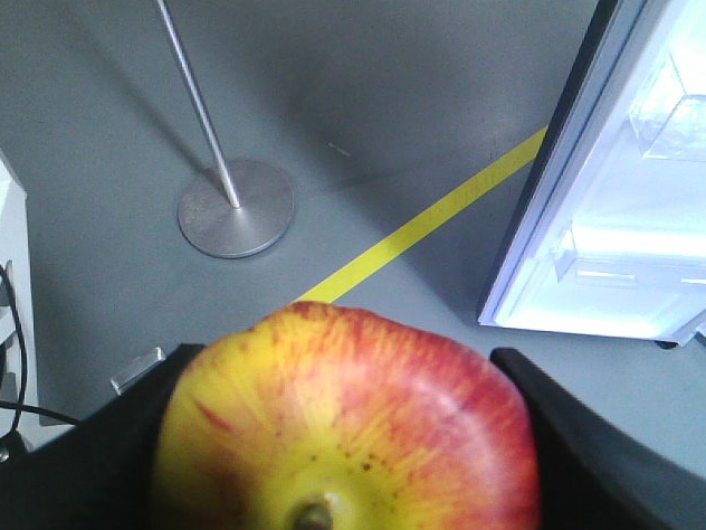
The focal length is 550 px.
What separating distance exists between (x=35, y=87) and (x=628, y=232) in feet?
5.291

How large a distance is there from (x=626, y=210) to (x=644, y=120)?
0.211m

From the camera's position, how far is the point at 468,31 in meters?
1.623

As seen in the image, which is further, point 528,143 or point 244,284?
point 528,143

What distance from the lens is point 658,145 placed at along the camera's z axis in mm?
512

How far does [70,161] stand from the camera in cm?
144.9

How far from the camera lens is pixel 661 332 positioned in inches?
41.46

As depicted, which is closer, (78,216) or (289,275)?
(289,275)

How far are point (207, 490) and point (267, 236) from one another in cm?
120.2

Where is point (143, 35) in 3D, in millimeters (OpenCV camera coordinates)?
(-642, -706, 1686)

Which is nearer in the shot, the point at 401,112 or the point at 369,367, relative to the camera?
the point at 369,367

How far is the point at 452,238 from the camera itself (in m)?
1.281

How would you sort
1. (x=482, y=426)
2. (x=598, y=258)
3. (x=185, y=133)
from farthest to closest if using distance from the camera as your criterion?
(x=185, y=133) > (x=598, y=258) > (x=482, y=426)

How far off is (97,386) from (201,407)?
1.195 metres

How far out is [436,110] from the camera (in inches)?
58.23

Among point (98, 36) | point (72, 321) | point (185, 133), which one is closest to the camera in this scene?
point (72, 321)

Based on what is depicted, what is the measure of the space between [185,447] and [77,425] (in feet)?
0.054

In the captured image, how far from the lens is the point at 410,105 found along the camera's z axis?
4.897 feet

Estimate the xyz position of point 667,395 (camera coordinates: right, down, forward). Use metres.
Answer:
(0.612, 0.253, 1.091)

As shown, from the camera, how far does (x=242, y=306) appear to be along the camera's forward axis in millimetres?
1223

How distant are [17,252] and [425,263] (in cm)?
83.0

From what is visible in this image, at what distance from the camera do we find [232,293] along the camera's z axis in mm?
1239

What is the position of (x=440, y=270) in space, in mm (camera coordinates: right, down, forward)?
(199, 11, 1243)
